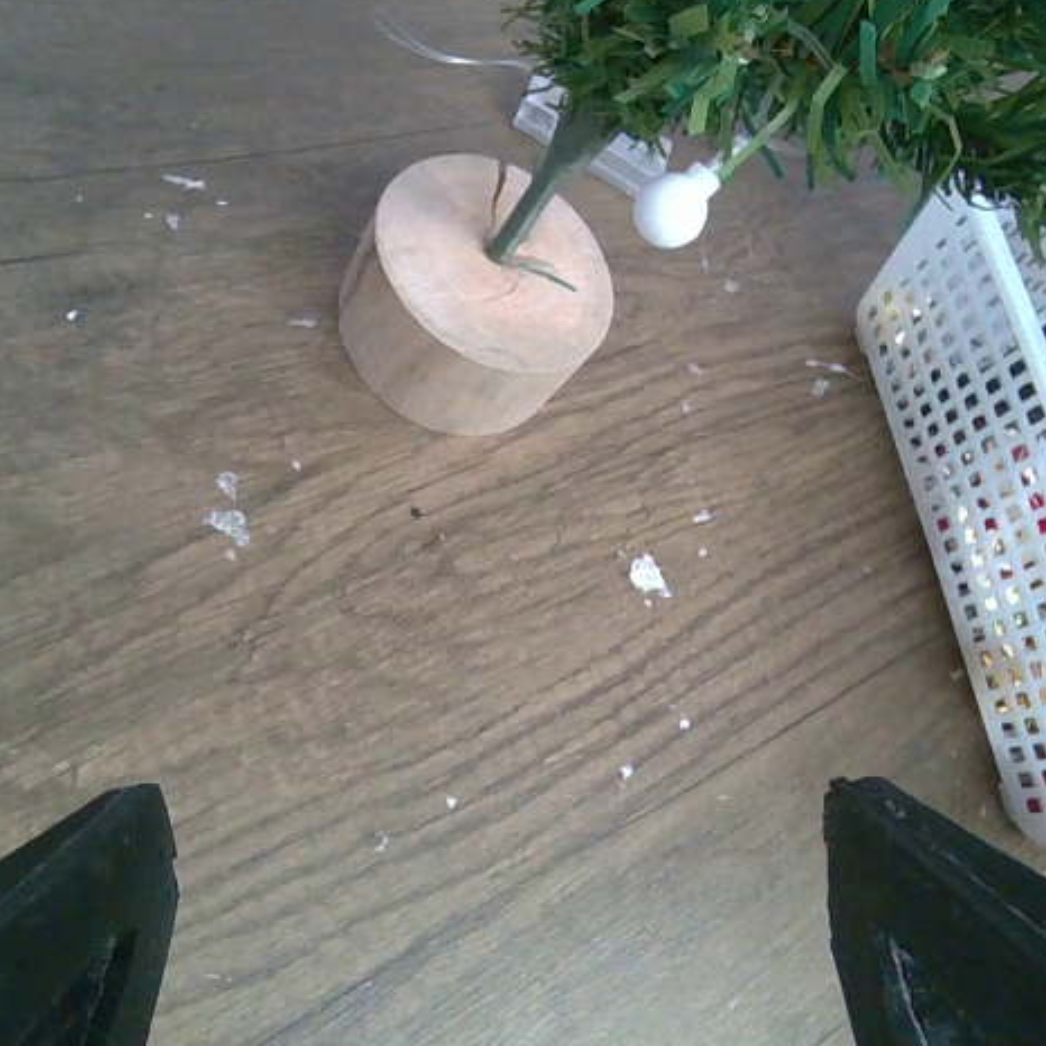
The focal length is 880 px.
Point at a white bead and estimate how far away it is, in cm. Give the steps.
Pixel: (674, 205)
Endpoints: (638, 190), (705, 216)
Span in the image = √((705 − 638)² + (216 − 190)²) = 72 px
Physical span ≈ 1.5 cm
Depth = focal length × physical span ÷ span in the image = 880 × 1.5 ÷ 72 = 18.3 cm
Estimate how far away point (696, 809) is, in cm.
32.3
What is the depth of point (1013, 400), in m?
0.35
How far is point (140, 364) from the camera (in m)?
0.30
